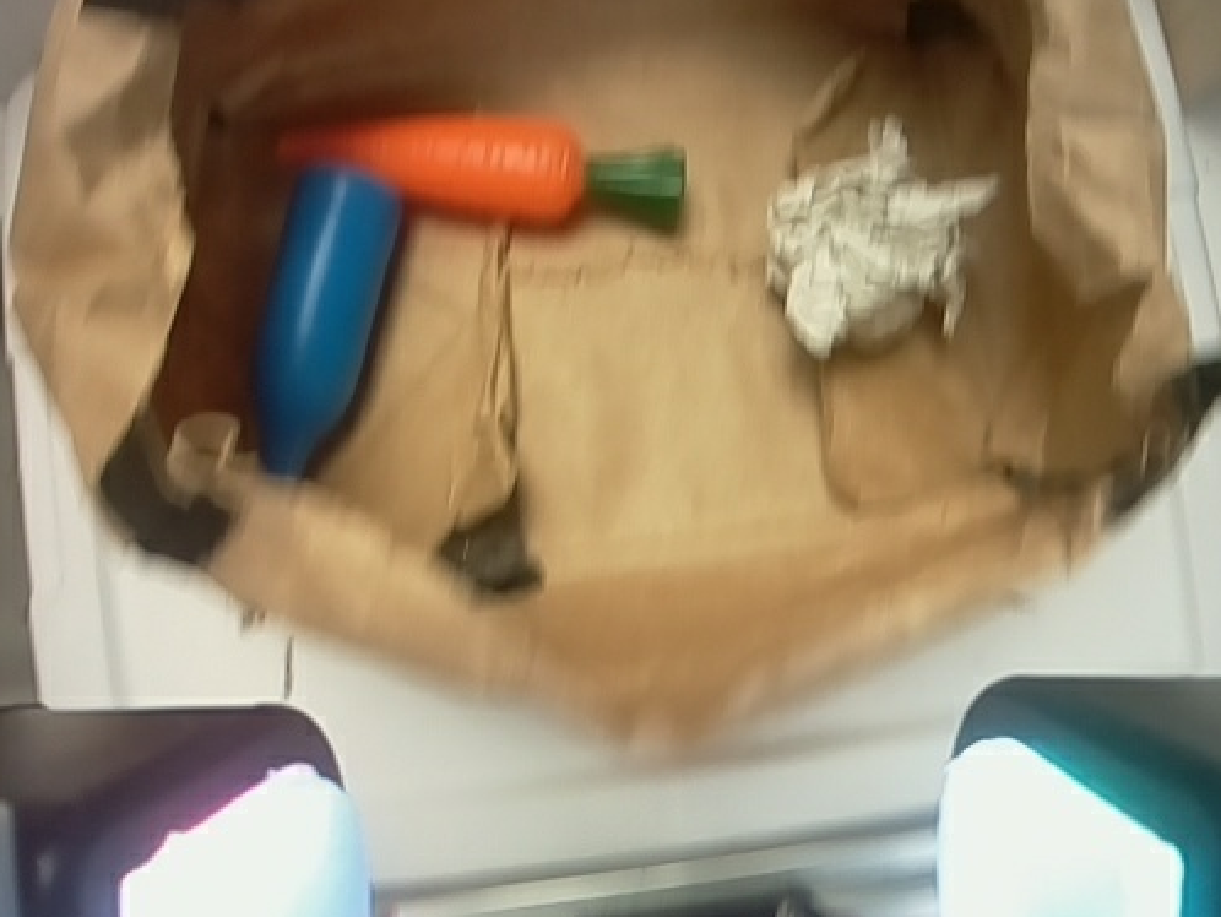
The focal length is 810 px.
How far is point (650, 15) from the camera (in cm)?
26.1
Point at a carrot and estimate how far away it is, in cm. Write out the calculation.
Location: (476, 165)
Opposite edges: (284, 139), (683, 189)
Apparent span = √((683 − 284)² + (189 − 139)²) = 402 px
Real span ≈ 12.6 cm
Depth = focal length × real span ÷ apparent span = 810 × 12.6 ÷ 402 = 25.4 cm
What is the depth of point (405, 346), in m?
0.261
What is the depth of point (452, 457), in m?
0.257
